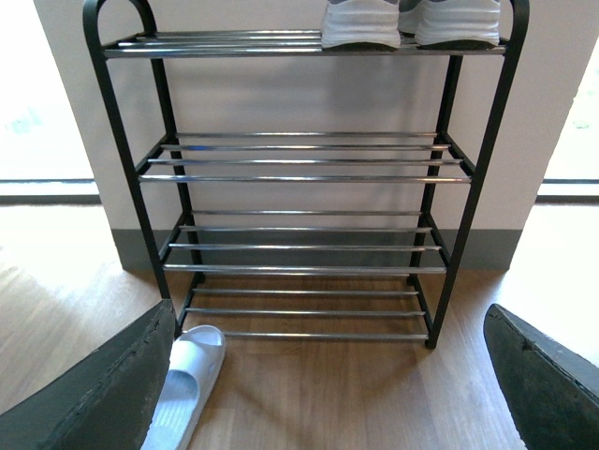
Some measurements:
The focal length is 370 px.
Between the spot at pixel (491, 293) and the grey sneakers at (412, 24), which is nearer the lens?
The grey sneakers at (412, 24)
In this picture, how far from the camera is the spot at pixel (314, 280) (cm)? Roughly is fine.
86 cm
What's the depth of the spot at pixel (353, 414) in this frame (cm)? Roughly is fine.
60 cm
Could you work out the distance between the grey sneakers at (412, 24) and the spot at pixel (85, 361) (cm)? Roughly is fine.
48 cm
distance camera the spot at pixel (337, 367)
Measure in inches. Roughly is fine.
26 in
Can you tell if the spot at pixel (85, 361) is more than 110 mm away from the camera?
No
